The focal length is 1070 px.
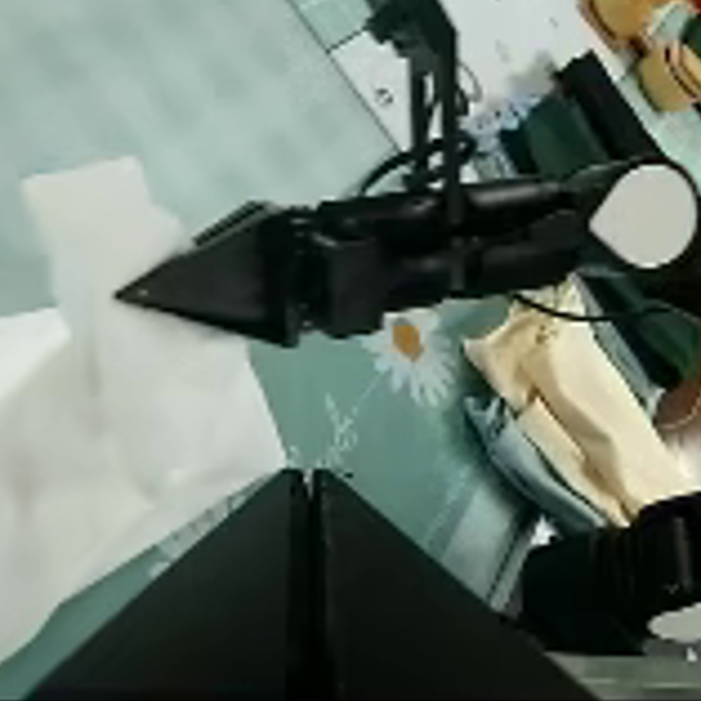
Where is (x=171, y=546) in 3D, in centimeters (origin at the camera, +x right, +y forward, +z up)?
(-10.6, 63.6, -11.7)

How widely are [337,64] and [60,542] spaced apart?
575mm

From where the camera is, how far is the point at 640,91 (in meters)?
1.560

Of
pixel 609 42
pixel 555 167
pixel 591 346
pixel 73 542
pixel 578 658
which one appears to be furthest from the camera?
pixel 609 42

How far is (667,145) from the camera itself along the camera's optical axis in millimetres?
1549

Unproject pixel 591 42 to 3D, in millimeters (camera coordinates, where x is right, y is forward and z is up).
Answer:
(335, 1497, 429)

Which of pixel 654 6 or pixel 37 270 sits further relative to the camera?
pixel 654 6

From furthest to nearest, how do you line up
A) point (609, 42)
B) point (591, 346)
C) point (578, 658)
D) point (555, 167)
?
1. point (609, 42)
2. point (555, 167)
3. point (591, 346)
4. point (578, 658)

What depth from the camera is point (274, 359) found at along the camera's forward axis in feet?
2.511

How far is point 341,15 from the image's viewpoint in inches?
40.81

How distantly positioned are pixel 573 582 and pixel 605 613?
0.113 ft

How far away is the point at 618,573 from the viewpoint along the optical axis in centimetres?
76.4

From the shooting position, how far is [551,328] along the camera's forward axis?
92.0 centimetres

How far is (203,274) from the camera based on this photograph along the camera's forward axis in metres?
0.551

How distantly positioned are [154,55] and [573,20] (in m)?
0.848

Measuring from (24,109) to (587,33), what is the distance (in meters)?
1.012

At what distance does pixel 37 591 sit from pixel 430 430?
1.256 feet

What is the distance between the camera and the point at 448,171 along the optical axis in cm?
52.6

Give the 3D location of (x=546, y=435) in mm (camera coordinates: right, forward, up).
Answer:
(162, 888, -70)

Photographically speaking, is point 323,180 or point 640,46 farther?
point 640,46

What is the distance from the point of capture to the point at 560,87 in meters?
1.353

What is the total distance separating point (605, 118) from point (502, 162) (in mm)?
253

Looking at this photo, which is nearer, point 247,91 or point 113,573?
point 113,573
